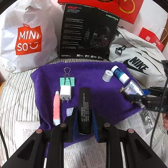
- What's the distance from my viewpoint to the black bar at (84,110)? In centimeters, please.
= 11.4
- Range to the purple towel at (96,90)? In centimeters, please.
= 23.7
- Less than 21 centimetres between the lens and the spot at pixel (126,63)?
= no
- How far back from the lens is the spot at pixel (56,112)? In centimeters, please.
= 16.0
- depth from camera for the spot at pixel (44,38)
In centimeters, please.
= 17.3
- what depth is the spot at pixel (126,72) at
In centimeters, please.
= 30.2
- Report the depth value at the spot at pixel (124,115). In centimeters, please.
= 19.7
